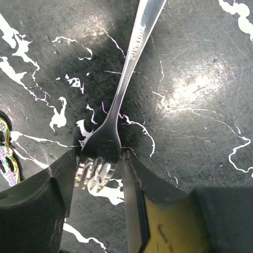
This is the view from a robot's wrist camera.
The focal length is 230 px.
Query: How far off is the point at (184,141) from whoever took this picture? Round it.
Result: 15 cm
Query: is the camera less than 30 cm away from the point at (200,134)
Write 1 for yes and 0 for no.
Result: 1
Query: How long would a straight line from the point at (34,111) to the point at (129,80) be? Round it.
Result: 6 cm
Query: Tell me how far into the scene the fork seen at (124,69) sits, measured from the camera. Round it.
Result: 13 cm
